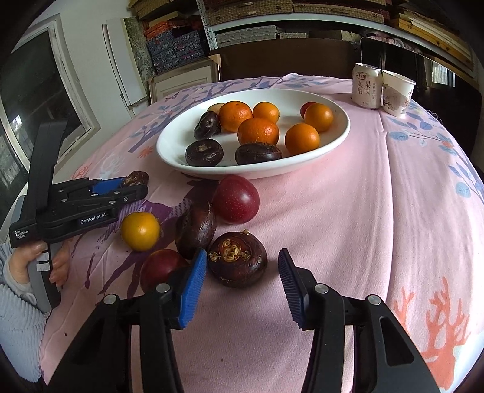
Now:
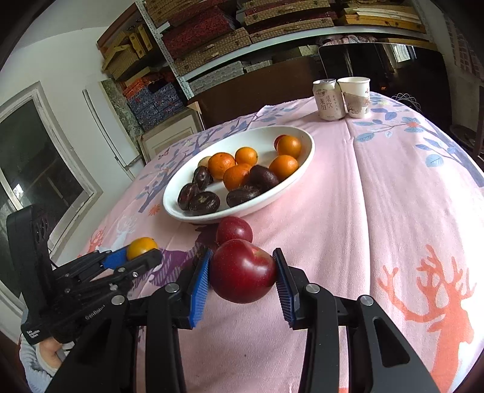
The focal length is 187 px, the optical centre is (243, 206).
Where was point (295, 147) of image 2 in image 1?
[327, 119]
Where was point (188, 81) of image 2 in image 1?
[215, 32]
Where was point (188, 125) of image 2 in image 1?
[204, 75]
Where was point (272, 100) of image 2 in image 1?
[298, 72]
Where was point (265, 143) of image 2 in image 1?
[289, 106]
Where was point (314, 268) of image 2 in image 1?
[328, 267]
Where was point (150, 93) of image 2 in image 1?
[173, 37]
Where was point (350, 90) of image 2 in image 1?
[393, 84]
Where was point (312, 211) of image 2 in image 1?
[334, 195]
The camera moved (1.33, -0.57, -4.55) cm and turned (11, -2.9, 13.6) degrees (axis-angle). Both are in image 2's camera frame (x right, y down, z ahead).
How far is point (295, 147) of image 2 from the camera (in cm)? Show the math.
Match in image 1: (327, 119)
Lens distortion: too large to triangulate
Depth ≈ 25.2 cm
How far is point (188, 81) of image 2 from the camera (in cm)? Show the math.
Match in image 1: (215, 32)
Lens distortion: too large to triangulate
Depth ≈ 107.0 cm
